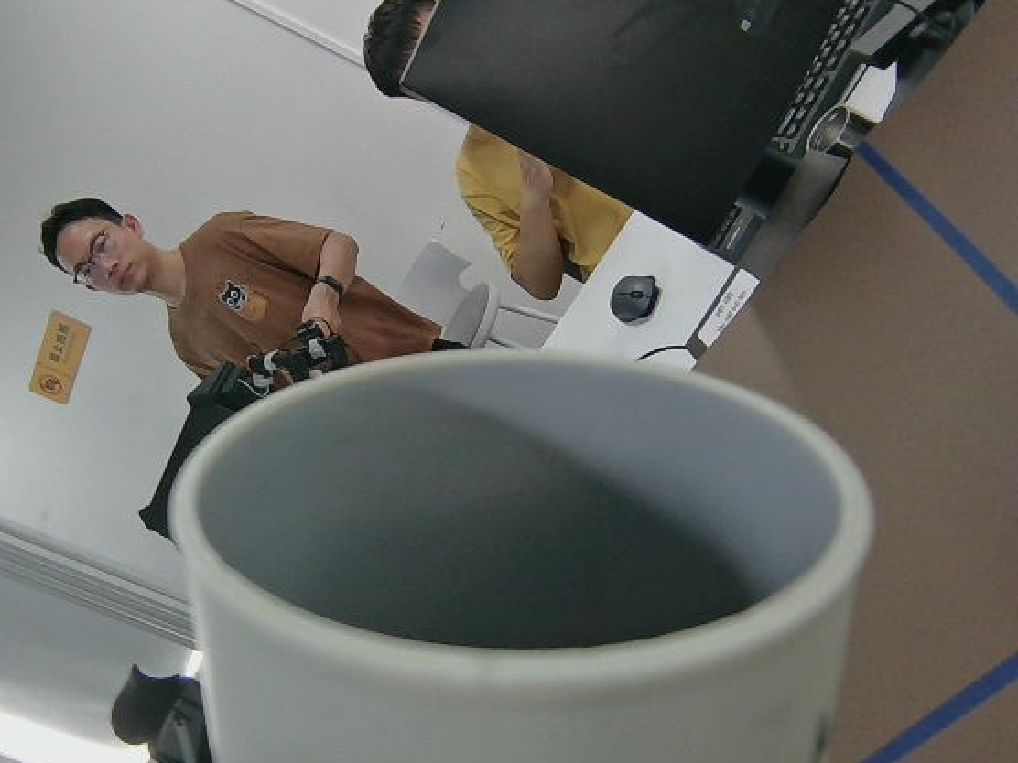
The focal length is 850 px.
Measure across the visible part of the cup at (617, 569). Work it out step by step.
Physical size ~ 8.2 cm
Endpoints: (187, 569), (859, 569)
Size in the image = 859 - 187 = 672 px
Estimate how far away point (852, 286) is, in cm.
60.4
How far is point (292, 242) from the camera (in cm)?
203.5
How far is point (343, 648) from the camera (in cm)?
7.7
